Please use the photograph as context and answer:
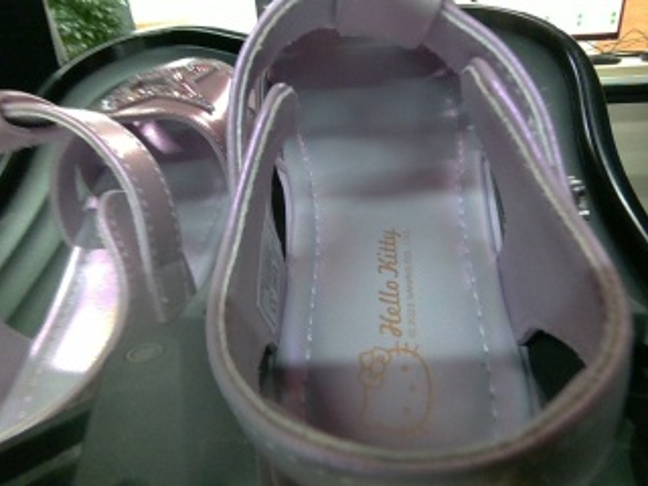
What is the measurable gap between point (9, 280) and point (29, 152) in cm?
7.3

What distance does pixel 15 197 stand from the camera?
20.1cm

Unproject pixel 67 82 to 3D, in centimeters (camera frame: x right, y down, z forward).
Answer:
(-14.1, -8.9, 25.1)

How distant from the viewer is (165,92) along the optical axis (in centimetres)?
16.3

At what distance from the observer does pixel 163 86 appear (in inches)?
6.52

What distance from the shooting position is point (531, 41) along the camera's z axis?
0.21 meters

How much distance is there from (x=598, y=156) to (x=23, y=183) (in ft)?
0.80

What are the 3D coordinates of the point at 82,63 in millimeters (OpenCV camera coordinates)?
(-139, -103, 260)

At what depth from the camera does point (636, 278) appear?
0.13 m

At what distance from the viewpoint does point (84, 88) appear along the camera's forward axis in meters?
0.25

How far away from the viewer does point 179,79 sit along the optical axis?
167mm

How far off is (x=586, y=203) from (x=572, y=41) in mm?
95

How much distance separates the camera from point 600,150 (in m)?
0.16

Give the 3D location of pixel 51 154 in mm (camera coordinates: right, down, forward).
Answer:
(-130, -42, 218)

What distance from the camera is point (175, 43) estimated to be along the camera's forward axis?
0.26 m
